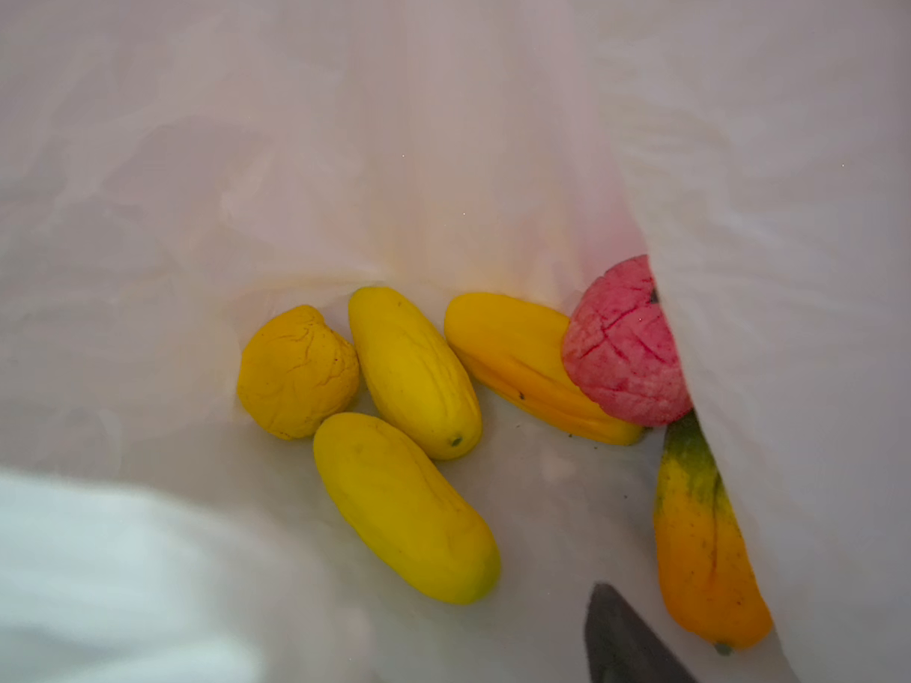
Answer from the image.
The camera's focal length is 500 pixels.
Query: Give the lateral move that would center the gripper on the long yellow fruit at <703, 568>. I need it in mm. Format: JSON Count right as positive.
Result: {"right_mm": 119}
